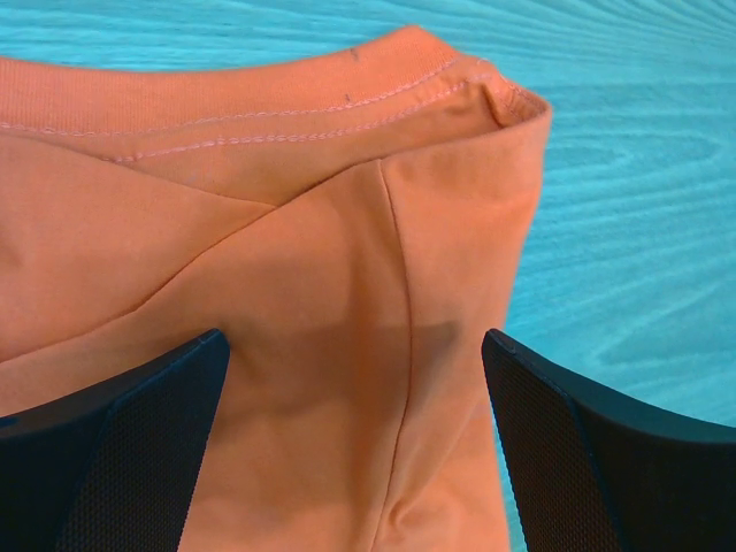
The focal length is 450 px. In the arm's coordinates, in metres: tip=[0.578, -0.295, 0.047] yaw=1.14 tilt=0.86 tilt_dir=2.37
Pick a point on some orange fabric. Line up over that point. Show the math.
Orange fabric: pixel (328, 209)
Where the gripper would land: (340, 331)
Offset right in the image ≈ -0.003 m
Offset up in the image ≈ 0.044 m
Image right, in the arm's axes = (cos(yaw), sin(yaw)) = (cos(1.14), sin(1.14)) = (0.418, 0.909)
Image up, in the arm's axes = (-sin(yaw), cos(yaw)) = (-0.909, 0.418)
Move = offset right * image right + offset up * image up = -0.003 * (0.418, 0.909) + 0.044 * (-0.909, 0.418) = (-0.041, 0.016) m
New position = tip + move = (0.578, -0.295) + (-0.041, 0.016) = (0.537, -0.279) m
Length of the move = sqrt((-0.041)^2 + 0.016^2) = 0.044 m
Lined up before moving (within 0.02 m)? 0.044 >= 0.02, so no
